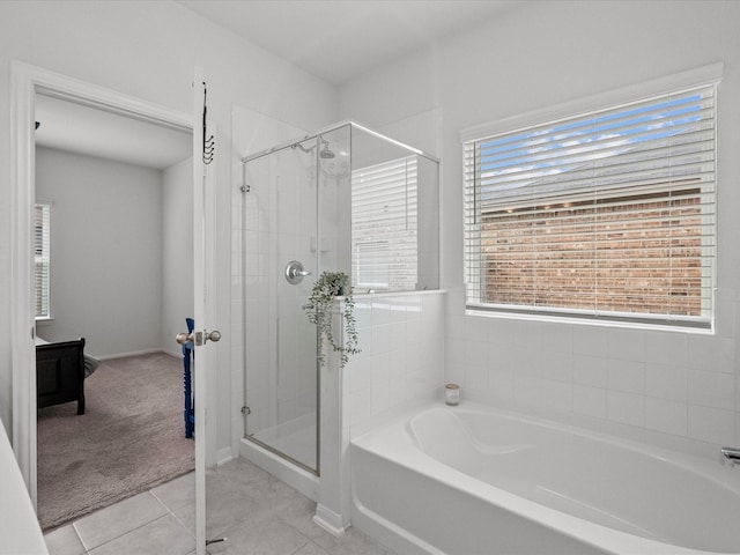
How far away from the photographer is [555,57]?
2.14 m

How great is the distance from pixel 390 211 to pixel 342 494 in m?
1.48

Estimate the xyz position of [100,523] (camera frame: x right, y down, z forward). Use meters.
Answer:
(-1.26, 1.15, 1.84)

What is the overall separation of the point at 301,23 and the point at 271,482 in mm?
2741

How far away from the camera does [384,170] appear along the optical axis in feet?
7.30

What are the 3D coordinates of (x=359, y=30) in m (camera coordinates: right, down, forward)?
(-0.07, -1.58, 2.53)

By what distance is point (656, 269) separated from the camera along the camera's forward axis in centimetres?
191

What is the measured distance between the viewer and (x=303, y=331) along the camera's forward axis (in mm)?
2148

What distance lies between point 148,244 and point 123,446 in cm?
124

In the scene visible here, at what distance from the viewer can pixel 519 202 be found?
2320mm

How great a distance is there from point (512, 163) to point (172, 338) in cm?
245

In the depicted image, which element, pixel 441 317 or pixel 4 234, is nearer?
pixel 4 234

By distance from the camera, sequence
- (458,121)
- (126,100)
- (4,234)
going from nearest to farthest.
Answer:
(4,234), (126,100), (458,121)

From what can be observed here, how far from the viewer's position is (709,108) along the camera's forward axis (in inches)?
69.1

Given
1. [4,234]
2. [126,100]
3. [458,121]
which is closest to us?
[4,234]

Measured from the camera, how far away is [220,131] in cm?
243

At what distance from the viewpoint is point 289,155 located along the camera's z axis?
222cm

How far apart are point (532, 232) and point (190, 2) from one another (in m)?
2.35

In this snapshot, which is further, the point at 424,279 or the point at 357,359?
the point at 424,279

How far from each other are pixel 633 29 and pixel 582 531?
85.9 inches

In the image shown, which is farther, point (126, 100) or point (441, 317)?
point (441, 317)

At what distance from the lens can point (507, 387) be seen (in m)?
2.30

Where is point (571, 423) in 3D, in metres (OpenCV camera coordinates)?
(1.06, 0.77, 2.08)
